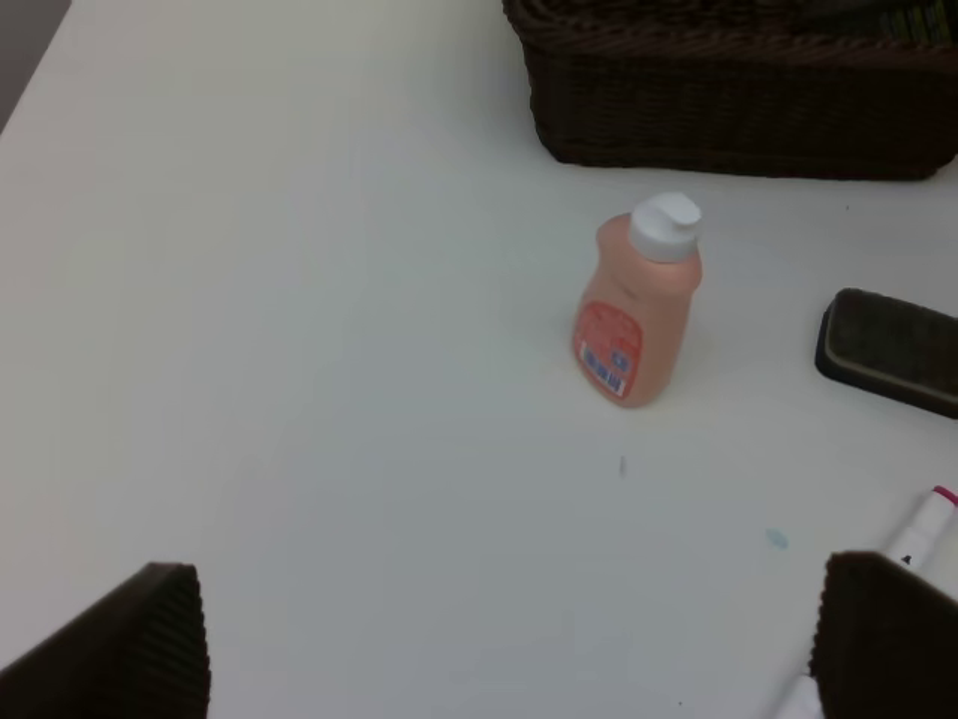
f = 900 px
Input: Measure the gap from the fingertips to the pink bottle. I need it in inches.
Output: 10.6
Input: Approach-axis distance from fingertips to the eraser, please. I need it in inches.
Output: 12.3
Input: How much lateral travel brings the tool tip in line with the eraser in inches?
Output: right: 7.7
